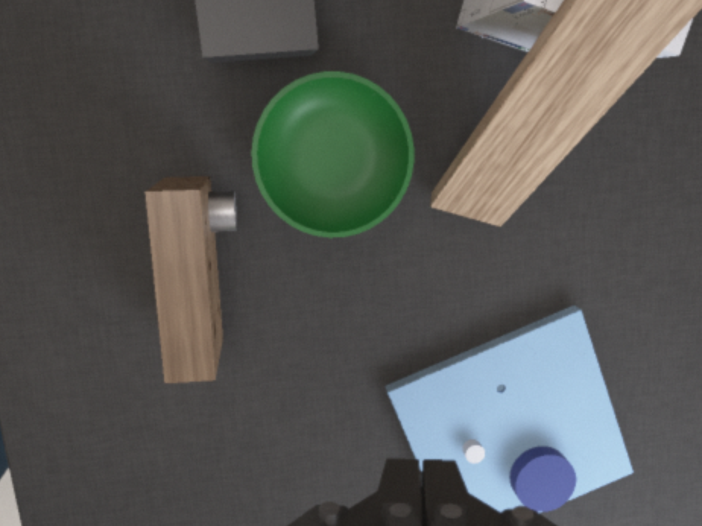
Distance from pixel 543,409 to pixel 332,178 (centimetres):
20.7
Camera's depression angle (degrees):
77
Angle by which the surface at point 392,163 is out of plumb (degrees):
45
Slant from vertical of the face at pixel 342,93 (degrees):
46
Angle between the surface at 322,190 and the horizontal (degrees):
3
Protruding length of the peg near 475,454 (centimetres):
0.9
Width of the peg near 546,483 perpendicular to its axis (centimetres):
4.2
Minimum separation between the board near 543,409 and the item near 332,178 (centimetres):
10.5
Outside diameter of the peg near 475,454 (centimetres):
1.3
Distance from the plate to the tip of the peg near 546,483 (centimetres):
1.4
